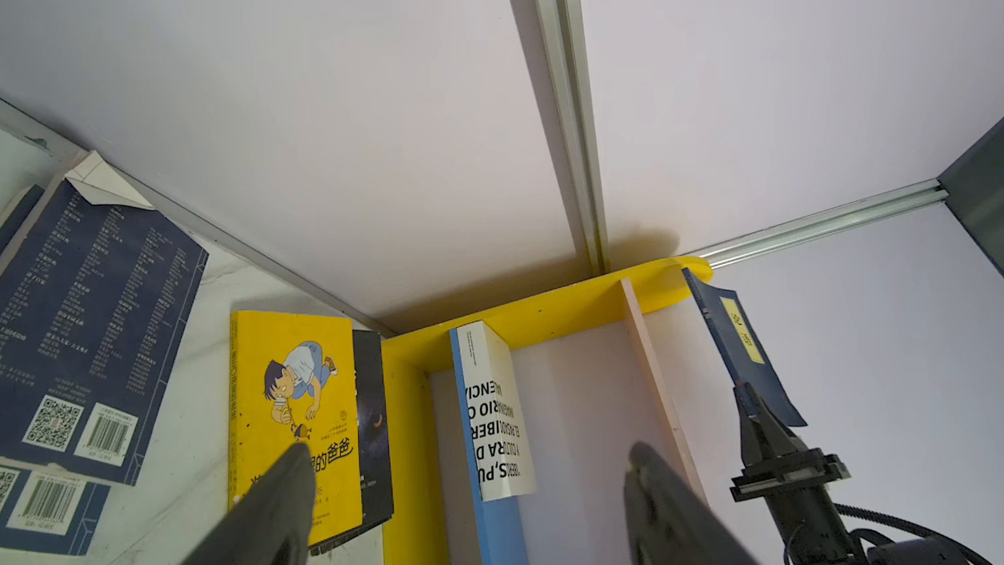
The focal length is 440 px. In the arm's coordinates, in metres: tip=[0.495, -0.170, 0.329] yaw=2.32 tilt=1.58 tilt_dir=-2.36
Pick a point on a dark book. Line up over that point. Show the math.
Dark book: at (38, 385)
Where the gripper would land: left of the picture
Offset right in the picture ~ 0.008 m
Offset up in the picture ~ 0.139 m
Picture right, in the arm's axes = (cos(yaw), sin(yaw)) = (cos(2.32), sin(2.32)) = (-0.681, 0.732)
Picture up, in the arm's axes = (-sin(yaw), cos(yaw)) = (-0.732, -0.681)
Move = offset right * picture right + offset up * picture up = 0.008 * (-0.681, 0.732) + 0.139 * (-0.732, -0.681) = (-0.107, -0.089) m
Target = tip + move = (0.495, -0.170) + (-0.107, -0.089) = (0.388, -0.259) m
Distance to move = sqrt((-0.107)**2 + (-0.089)**2) = 0.139 m
Lined up to begin with (within 0.02 m)? 0.139 >= 0.02, so no
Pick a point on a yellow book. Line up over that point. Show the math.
Yellow book: at (292, 358)
Where the gripper would land: left of the picture
Offset right in the picture ~ 0.156 m
Offset up in the picture ~ 0.313 m
Picture right, in the arm's axes = (cos(yaw), sin(yaw)) = (cos(2.32), sin(2.32)) = (-0.681, 0.732)
Picture up, in the arm's axes = (-sin(yaw), cos(yaw)) = (-0.732, -0.681)
Move = offset right * picture right + offset up * picture up = 0.156 * (-0.681, 0.732) + 0.313 * (-0.732, -0.681) = (-0.335, -0.099) m
Target = tip + move = (0.495, -0.170) + (-0.335, -0.099) = (0.160, -0.269) m
Distance to move = sqrt((-0.335)**2 + (-0.099)**2) = 0.349 m
Lined up to begin with (within 0.02 m)? 0.349 >= 0.02, so no
